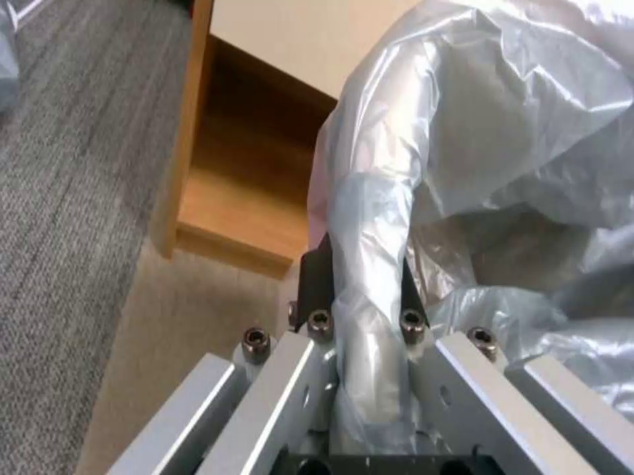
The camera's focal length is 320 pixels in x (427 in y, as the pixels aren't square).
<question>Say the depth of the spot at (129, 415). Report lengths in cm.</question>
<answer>36.1 cm</answer>
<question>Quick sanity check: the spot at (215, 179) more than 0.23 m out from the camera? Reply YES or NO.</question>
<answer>YES</answer>
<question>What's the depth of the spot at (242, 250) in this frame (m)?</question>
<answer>0.470 m</answer>
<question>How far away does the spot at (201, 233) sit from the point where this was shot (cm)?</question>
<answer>42.5 cm</answer>
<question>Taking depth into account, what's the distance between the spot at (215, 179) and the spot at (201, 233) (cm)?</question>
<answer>7.1 cm</answer>
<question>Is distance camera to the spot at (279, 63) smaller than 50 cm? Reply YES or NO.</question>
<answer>YES</answer>
